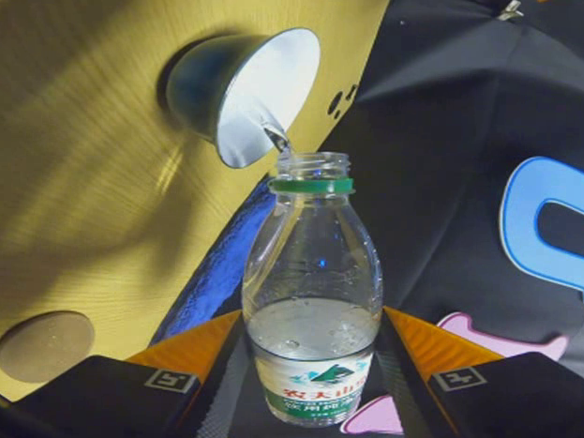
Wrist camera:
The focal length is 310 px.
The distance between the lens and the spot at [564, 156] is 19.9 inches.
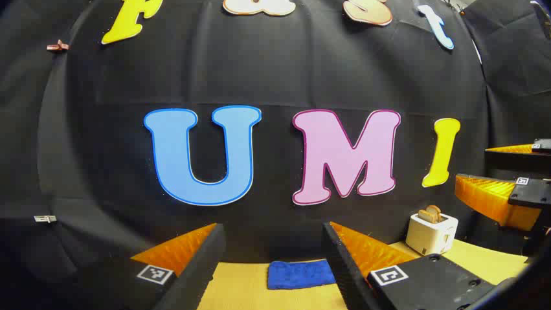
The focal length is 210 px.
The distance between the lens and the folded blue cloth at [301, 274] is 23.9 inches.
